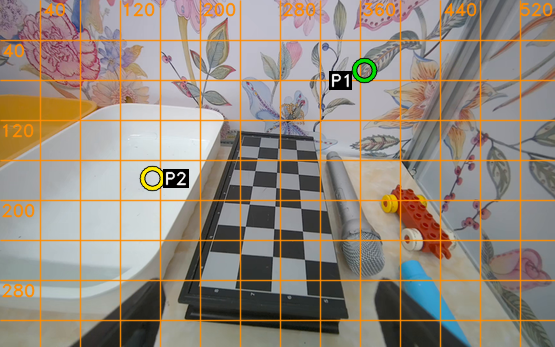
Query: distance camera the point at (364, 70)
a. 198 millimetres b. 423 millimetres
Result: b
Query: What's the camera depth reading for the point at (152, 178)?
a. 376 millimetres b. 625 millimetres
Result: a
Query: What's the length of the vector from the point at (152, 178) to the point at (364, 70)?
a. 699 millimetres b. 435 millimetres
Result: b
